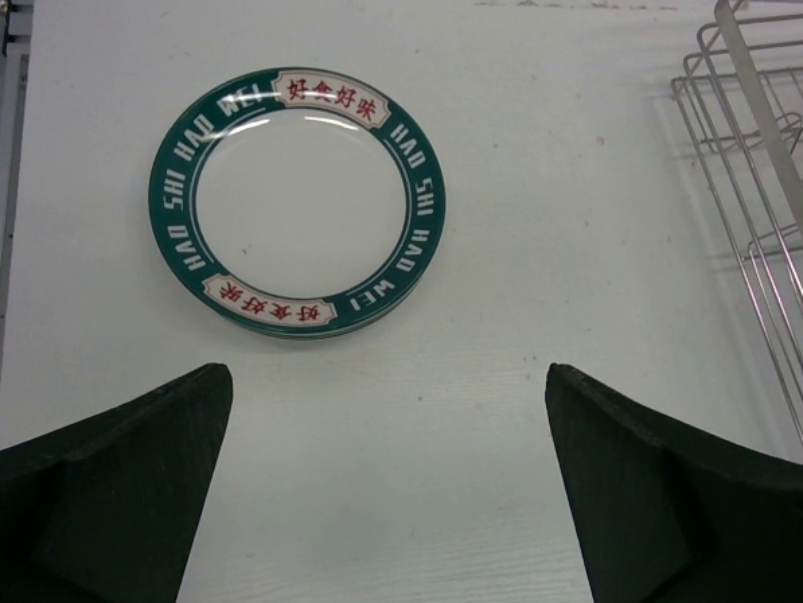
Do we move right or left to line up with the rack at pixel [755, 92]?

right

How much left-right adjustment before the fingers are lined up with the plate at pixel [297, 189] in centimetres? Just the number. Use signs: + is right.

-7.5

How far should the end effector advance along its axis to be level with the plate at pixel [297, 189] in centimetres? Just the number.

23.9

